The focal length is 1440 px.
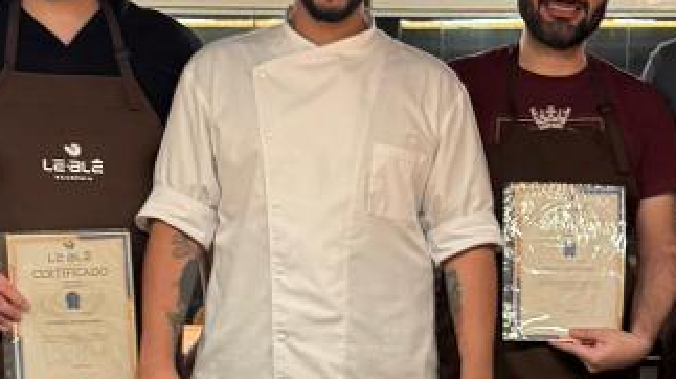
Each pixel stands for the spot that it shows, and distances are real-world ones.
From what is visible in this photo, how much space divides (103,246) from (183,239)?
217 mm

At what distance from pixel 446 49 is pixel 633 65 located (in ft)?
3.93

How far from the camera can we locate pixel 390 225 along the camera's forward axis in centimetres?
277

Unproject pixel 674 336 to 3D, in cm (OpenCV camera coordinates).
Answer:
(77, 34, 324)

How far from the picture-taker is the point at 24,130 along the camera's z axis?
3.05m

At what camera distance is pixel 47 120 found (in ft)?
10.0

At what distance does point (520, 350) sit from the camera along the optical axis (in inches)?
118

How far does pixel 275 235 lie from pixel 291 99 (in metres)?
0.27

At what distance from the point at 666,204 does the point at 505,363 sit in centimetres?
49

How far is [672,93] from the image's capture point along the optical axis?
3224 mm

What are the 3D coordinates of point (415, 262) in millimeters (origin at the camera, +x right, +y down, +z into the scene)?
(151, 143, 2796)

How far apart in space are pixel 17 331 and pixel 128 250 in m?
0.27

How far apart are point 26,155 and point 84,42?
0.95ft

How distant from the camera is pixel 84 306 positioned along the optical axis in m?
2.91

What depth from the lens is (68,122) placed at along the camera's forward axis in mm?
3056

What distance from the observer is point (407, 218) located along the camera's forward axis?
2.79m

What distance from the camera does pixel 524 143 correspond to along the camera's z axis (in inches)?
121

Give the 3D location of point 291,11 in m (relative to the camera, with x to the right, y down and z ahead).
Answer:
(-0.09, -0.36, 2.93)
